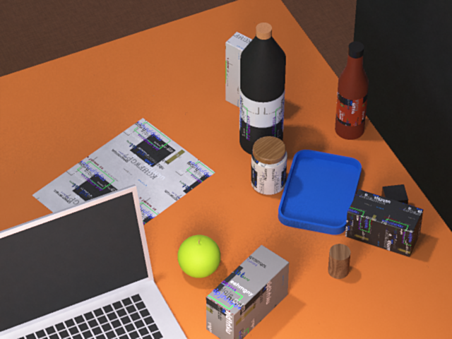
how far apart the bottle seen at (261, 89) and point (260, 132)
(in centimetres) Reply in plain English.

The vector from the bottle seen at (261, 89) to point (260, 132) has a length of 12 cm.

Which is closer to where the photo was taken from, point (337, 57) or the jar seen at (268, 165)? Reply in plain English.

Comparing point (337, 57) with the jar seen at (268, 165), the nearer to the camera is the jar seen at (268, 165).

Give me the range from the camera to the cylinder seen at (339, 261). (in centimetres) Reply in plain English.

The cylinder seen at (339, 261) sits 327 cm from the camera.

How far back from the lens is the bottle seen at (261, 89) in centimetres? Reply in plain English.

The image puts the bottle seen at (261, 89) at a depth of 338 cm.

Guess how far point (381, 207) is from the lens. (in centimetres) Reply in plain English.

Point (381, 207) is at a depth of 333 cm.

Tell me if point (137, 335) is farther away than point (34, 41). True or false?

false

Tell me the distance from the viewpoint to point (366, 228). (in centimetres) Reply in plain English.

The distance from the camera to point (366, 228) is 334 cm.

